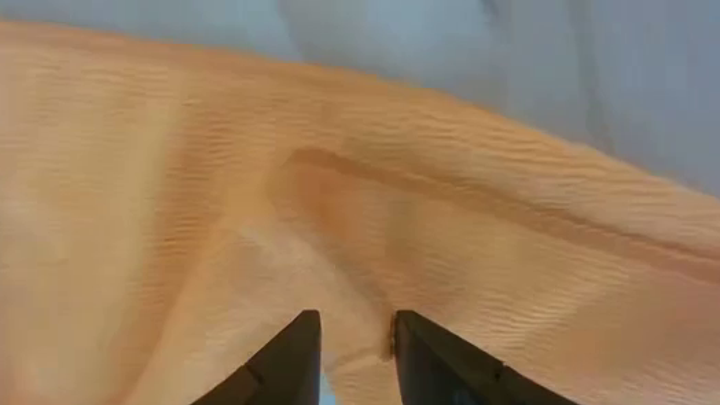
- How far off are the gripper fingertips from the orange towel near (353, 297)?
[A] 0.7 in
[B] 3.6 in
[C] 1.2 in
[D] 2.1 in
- [A]
